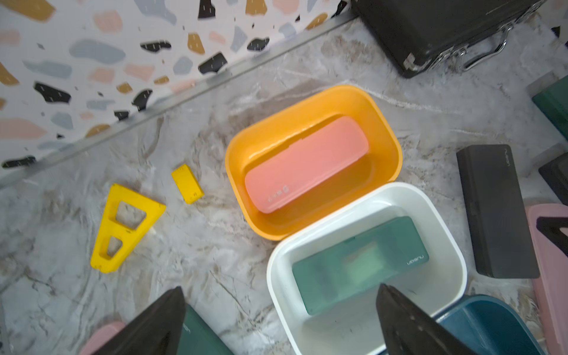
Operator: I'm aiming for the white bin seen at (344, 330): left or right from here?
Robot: I'm going with right.
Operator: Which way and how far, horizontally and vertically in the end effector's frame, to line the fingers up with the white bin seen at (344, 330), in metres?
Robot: Go 0.093 metres to the right and 0.224 metres down.
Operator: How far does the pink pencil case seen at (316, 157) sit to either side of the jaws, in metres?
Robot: It's 0.060 metres to the right.
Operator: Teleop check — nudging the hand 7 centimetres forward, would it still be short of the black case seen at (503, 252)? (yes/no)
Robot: yes
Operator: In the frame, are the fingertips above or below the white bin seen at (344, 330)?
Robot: In the frame, the fingertips are above the white bin seen at (344, 330).
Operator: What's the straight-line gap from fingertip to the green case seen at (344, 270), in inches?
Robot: My estimate: 9.2 inches.
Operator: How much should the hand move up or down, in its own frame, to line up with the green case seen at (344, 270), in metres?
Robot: You'd move 0.153 metres down.
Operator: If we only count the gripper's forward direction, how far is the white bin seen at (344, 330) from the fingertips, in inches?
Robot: It's 4.3 inches.
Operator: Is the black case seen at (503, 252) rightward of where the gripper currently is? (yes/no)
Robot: yes
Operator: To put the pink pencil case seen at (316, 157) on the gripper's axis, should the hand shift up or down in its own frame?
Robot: Shift down.
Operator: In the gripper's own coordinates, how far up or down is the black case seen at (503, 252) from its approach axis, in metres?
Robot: Shift 0.131 metres down.
